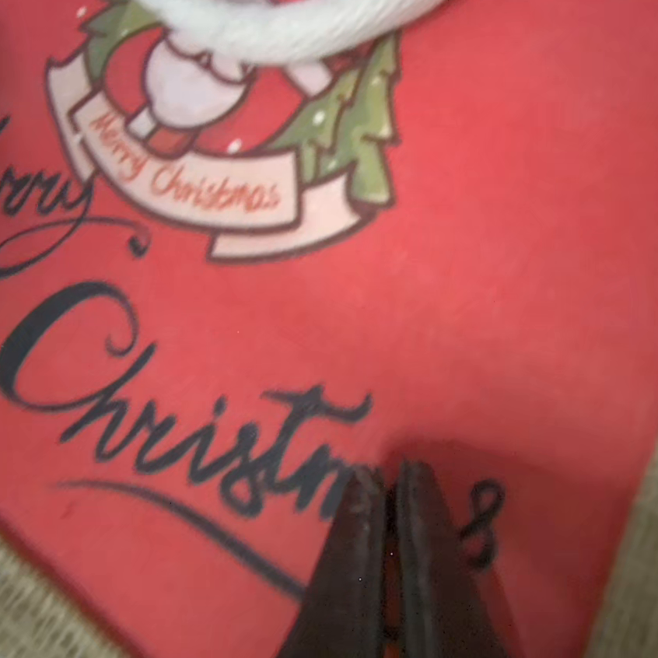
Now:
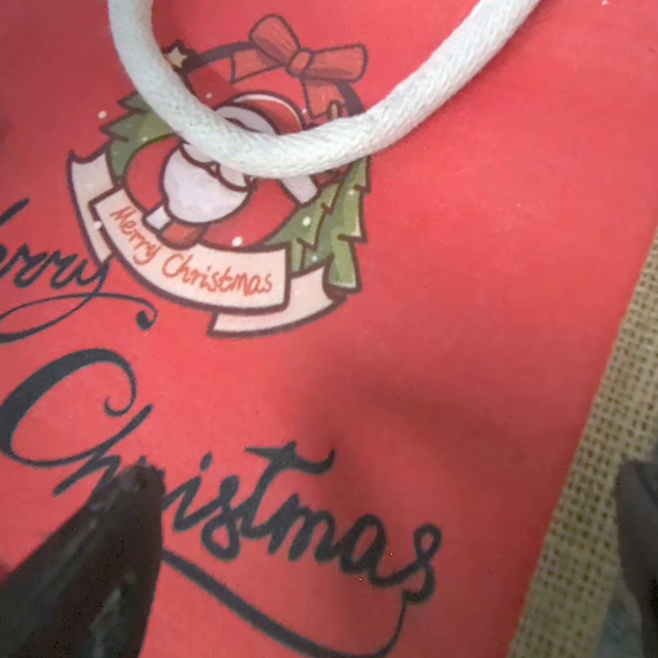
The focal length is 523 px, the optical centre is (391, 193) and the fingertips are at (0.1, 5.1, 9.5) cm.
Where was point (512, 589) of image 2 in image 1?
[595, 559]
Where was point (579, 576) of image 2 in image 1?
out of view
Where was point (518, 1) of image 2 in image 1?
out of view
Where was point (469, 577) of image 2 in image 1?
[540, 542]
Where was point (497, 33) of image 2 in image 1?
out of view
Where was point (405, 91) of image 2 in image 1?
out of view
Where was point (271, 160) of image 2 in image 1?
[269, 38]
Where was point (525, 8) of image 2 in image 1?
out of view
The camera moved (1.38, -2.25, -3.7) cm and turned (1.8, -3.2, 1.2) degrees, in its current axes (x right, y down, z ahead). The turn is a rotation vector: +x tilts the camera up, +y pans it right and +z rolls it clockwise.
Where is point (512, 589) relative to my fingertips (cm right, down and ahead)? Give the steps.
In image 1: (595, 559)
Lens distortion: small
Without the rotation = (595, 559) rotated by (-1.8, 3.2, -1.2) degrees = (643, 589)
Shift in x = 643 - 512 = 131 px
Pixels from centre = 643 - 391 = 252 px
Depth = (focal length * move right - pixels from centre * move ahead) / shift = (523 * 1.38 - 252 * (-3.7)) / 131 = (721.74 - (-932.4)) / 131 = 1654.14 / 131 = 12.6 cm
Right of the camera: about 2.9 cm
Down from the camera: about 8.9 cm
From the fingertips = (right, down, depth) - fingertips = (2.9, 8.9, 12.6) - (0.1, 5.1, 9.5) = (2.8, 3.8, 3.1) cm
If I closed now, would that point be between the fingertips? no
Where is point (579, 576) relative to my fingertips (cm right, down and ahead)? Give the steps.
In image 1: out of view, so can't triangulate
Depth: about 11.8 cm
Right of the camera: about 4.3 cm
Down from the camera: about 8.1 cm
From the fingertips = (right, down, depth) - fingertips = (4.3, 8.1, 11.8) - (0.1, 5.1, 9.5) = (4.2, 3.0, 2.3) cm
If I closed now, would that point be between the fingertips? no
